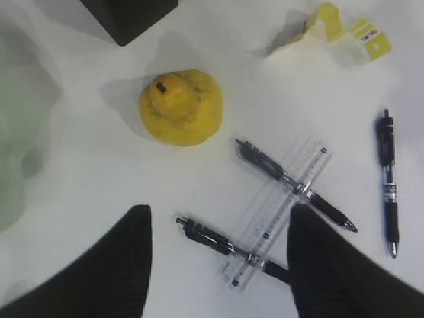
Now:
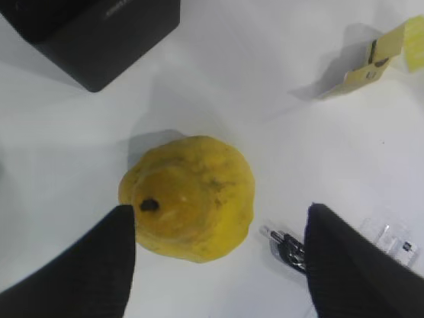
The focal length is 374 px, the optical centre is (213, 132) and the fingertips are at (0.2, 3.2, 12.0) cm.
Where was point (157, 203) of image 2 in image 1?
[164, 88]
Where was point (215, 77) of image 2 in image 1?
[201, 39]
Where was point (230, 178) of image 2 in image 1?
[207, 88]
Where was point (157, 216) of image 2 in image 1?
[164, 95]
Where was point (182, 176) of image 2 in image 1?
[179, 78]
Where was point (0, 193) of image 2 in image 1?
[60, 106]
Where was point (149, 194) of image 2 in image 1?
[160, 81]
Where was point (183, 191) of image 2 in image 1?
[179, 84]
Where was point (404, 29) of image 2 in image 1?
[318, 9]
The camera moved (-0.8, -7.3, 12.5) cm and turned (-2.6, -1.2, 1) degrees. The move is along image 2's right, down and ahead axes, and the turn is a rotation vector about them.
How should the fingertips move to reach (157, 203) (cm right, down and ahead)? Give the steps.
Match in image 1: (164, 88)
Lens distortion: small
Corrected for the turn = (164, 88) rotated by (2.6, 1.2, -1) degrees = (171, 72)
Shift in y = 72 - 203 = -131 px
Pixels from centre = 72 - 132 = -60 px
Depth = (focal length × move down - pixels from centre × move ahead) / shift = (374 × (-7.3) - (-60) × 12.5) / (-131) = (-2730.2 - (-750)) / (-131) = -1980.2 / (-131) = 15.1 cm
Right of the camera = (x - centre x) × depth / focal length = (157 - 213) × 15.1 / 374 = -2.3 cm
Down from the camera = (y - centre y) × depth / focal length = (203 - 132) × 15.1 / 374 = 2.9 cm
From the fingertips = (right, down, depth) - fingertips = (-2.3, 2.9, 15.1) - (0.2, 3.2, 12.0) = (-2.5, -0.3, 3.1) cm
If I closed now, would that point be between the fingertips? no
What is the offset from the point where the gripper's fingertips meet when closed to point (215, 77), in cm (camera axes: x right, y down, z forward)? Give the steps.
Match in image 1: (201, 39)
Lens distortion: small
Corrected for the turn = (201, 39) rotated by (2.6, 1.2, -1) degrees = (207, 21)
Shift in y = 21 - 77 = -56 px
Pixels from centre = 21 - 132 = -111 px
Depth = (focal length × move down - pixels from centre × move ahead) / shift = (374 × (-7.3) - (-111) × 12.5) / (-56) = (-2730.2 - (-1387.5)) / (-56) = -1342.7 / (-56) = 24.0 cm
Right of the camera = (x - centre x) × depth / focal length = (215 - 213) × 24.0 / 374 = 0.1 cm
Down from the camera = (y - centre y) × depth / focal length = (77 - 132) × 24.0 / 374 = -3.5 cm
From the fingertips = (right, down, depth) - fingertips = (0.1, -3.5, 24.0) - (0.2, 3.2, 12.0) = (-0.1, -6.7, 12.0) cm
If I closed now, would that point be between the fingertips? no
